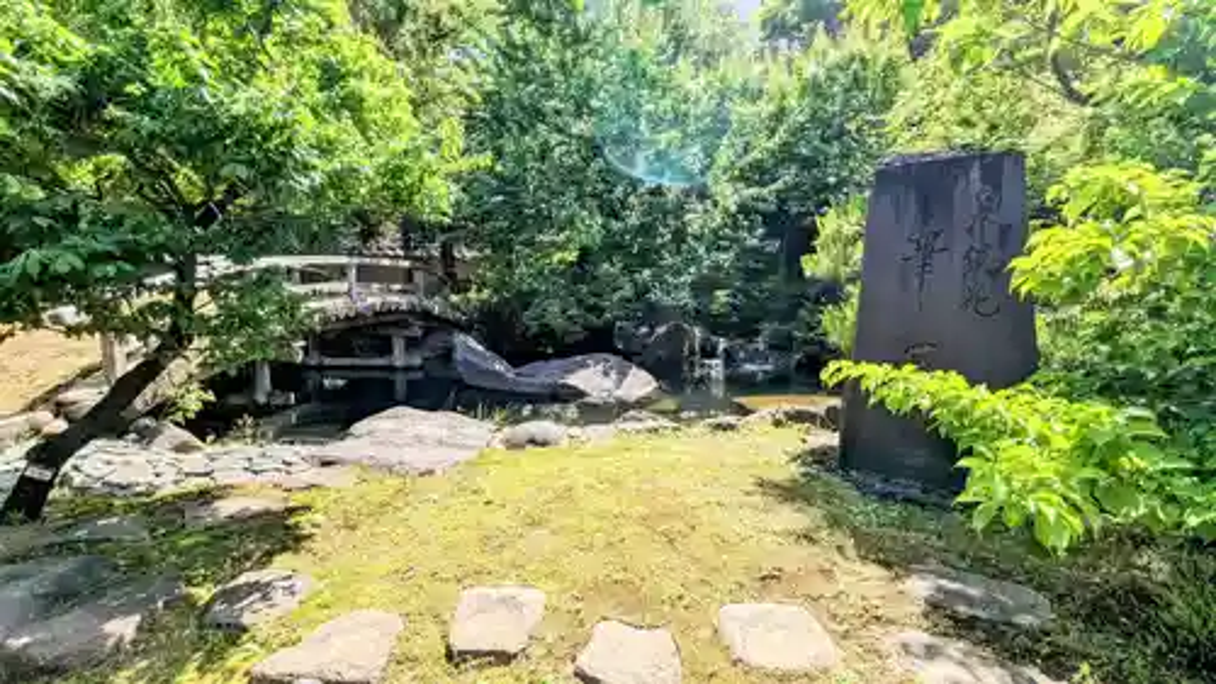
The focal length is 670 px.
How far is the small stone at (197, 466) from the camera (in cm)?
527.3
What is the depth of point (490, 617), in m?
2.658
